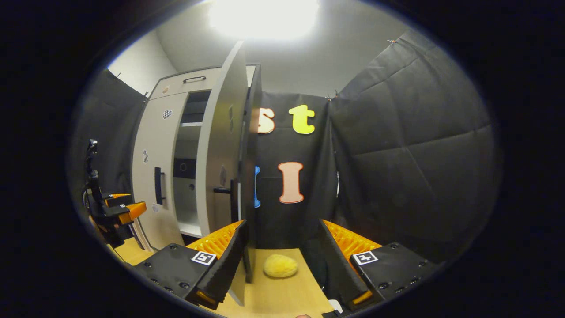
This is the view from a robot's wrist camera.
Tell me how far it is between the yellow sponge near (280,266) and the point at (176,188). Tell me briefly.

Around 65cm, point to point.

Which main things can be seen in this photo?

Cabinet, yellow object, letter shapes, black fabric, gripper fingers, ceiling light

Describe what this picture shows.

A fisheye view from a gripper with black and orange fingers shows a cabinet with an open door, a soft-looking yellow object on a wooden surface, and colourful letter shapes on black fabric.

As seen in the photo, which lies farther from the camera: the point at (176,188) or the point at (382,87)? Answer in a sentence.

The farther one is the point at (176,188).

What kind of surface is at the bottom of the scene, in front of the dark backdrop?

It is a light wooden surface.

